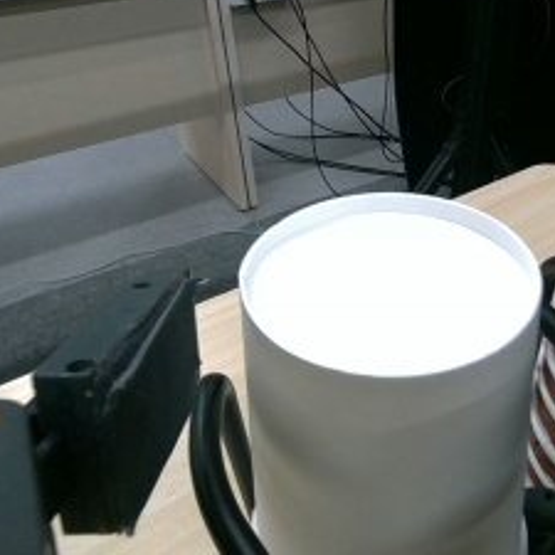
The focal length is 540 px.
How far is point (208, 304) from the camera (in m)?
0.33
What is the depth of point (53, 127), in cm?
124.7
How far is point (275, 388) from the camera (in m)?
0.09
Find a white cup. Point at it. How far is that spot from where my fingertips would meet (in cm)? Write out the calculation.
Where the fingertips would meet: at (391, 290), depth ≈ 11.2 cm
White cup: at (390, 289), depth ≈ 9.2 cm
Ahead = object depth − fingertip depth = 9.2 − 11.2 = -2.0 cm
Right of the fingertips ≈ -0.2 cm
Down from the fingertips ≈ -0.1 cm
Distance = √(ahead² + right² + down²) = √((-2.0)² + (-0.2)² + (-0.1)²) = 2.0 cm
